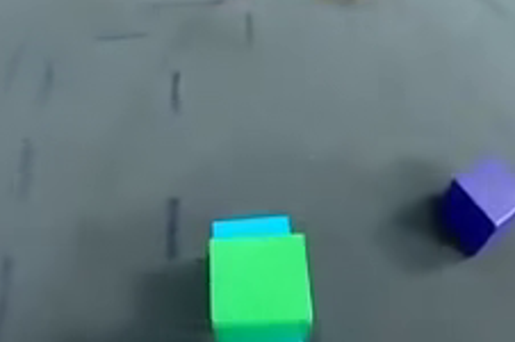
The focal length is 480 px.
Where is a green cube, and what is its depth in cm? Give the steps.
Pixel: (260, 272)
Edges: (210, 294), (308, 289)
Span in pixels = √((308 − 210)² + (294 − 289)²) = 98 px
Real span ≈ 3.0 cm
Depth = focal length × real span / span in pixels = 480 × 3.0 / 98 = 14.7 cm
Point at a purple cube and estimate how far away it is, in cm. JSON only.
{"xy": [484, 199], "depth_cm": 19.6}
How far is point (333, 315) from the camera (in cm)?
20.1
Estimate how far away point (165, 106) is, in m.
0.263
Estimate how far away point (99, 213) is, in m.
0.227
